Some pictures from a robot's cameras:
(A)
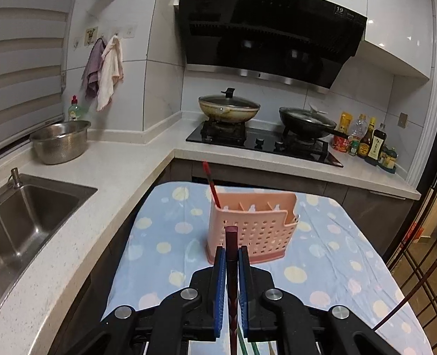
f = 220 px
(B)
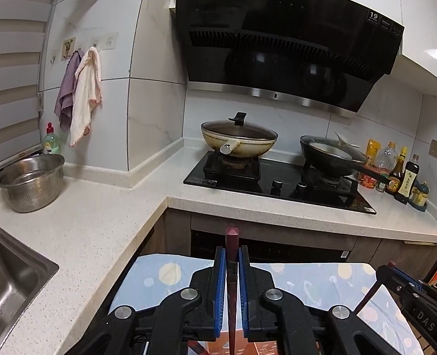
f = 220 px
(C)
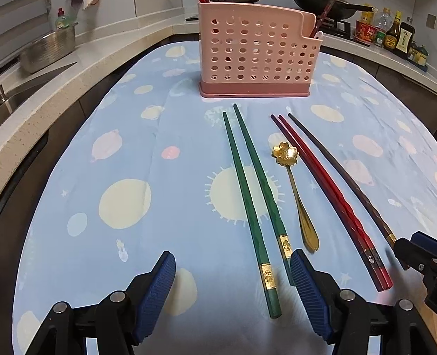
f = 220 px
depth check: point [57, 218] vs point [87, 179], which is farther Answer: Point [87, 179] sits farther back.
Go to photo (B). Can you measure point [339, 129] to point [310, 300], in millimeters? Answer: Somewhere around 973 millimeters.
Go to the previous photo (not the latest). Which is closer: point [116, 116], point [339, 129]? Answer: I'd say point [116, 116].
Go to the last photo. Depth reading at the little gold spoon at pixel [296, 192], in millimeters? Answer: It's 190 millimeters away.
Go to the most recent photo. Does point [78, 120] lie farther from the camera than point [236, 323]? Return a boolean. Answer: true
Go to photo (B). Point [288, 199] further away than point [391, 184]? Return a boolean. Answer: false
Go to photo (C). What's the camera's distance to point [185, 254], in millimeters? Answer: Roughly 152 millimeters.
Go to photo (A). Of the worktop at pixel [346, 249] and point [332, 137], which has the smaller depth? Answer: The worktop at pixel [346, 249] is the nearer one.
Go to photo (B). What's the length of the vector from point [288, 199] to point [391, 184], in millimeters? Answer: About 721 millimeters apart.
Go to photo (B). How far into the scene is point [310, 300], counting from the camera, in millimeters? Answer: Roughly 396 millimeters from the viewpoint.
